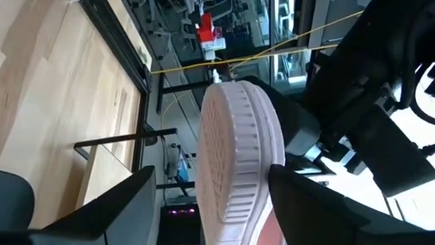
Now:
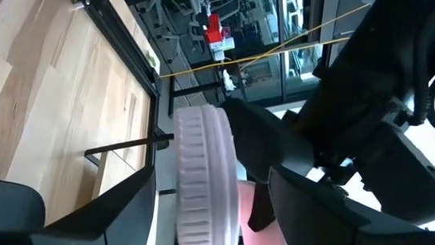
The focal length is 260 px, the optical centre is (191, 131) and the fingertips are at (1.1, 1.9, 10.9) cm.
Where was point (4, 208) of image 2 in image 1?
out of view
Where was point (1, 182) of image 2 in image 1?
out of view
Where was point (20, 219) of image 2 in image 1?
[11, 209]
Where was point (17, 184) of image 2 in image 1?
[11, 174]
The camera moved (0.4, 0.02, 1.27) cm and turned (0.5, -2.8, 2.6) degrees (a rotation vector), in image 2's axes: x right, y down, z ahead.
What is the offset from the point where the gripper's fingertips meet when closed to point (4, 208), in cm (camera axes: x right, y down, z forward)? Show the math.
In image 1: out of view, so can't triangulate
Depth by eye ≈ 25.5 cm
Right of the camera ≈ -18.7 cm
Down from the camera ≈ 7.7 cm
Offset = (right, down, depth) − fingertips = (-18.7, 7.7, 25.5) − (1.1, 1.9, 10.9) = (-19.8, 5.8, 14.6) cm
Between the fingers? no
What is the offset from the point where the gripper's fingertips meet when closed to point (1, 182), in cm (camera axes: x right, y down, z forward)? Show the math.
In image 1: out of view, so can't triangulate
Depth by eye ≈ 25.7 cm
Right of the camera ≈ -19.1 cm
Down from the camera ≈ 5.1 cm
Offset = (right, down, depth) − fingertips = (-19.1, 5.1, 25.7) − (1.1, 1.9, 10.9) = (-20.2, 3.2, 14.8) cm
Between the fingers? no
